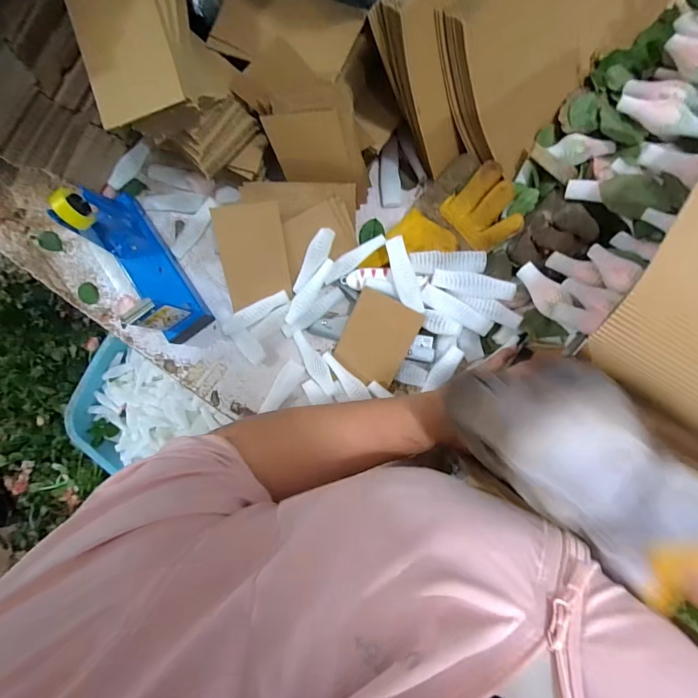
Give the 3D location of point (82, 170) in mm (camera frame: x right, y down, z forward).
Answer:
(-341, -229, 508)

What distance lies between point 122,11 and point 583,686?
0.560 meters

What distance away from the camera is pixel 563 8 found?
0.404 meters

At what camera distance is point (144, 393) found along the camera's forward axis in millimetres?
1121

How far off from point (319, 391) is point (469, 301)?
207 mm

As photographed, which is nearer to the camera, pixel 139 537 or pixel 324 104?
pixel 139 537

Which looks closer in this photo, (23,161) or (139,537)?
(139,537)

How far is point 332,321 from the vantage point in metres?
0.498

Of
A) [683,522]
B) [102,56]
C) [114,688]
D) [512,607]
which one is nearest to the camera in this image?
[114,688]

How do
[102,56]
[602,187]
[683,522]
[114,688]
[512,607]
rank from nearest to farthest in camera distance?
1. [114,688]
2. [512,607]
3. [683,522]
4. [102,56]
5. [602,187]

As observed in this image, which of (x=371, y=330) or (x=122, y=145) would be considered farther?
(x=122, y=145)

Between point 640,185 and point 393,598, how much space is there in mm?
465

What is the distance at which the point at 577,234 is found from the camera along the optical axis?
1.471 ft

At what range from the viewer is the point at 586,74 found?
1.498 feet

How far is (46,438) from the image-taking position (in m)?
1.596

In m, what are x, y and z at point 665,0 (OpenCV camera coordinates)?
(0.378, -0.416, 0.475)

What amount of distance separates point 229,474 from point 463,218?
1.246 feet

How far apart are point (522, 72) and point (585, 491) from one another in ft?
1.354

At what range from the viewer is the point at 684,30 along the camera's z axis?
0.420 metres

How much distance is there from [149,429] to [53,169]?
0.790 m

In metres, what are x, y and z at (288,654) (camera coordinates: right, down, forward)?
(-0.021, 0.109, 0.141)

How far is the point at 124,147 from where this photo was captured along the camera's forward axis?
1.778ft

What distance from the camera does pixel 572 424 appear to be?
0.748 ft
